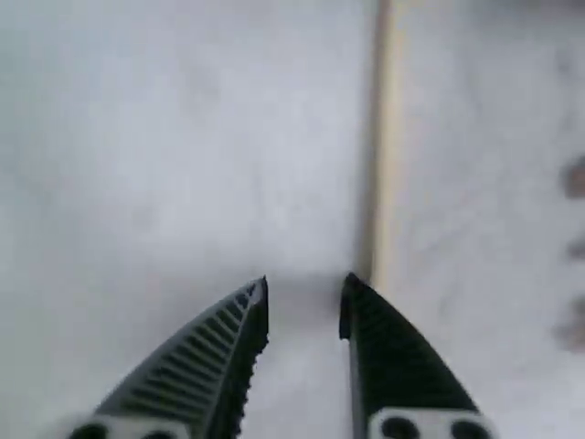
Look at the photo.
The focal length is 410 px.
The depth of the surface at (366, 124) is 4.8 inches.
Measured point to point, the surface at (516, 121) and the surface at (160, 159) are 4.1 inches apart.
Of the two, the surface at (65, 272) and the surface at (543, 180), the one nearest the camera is the surface at (543, 180).
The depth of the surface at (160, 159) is 5.1 inches.
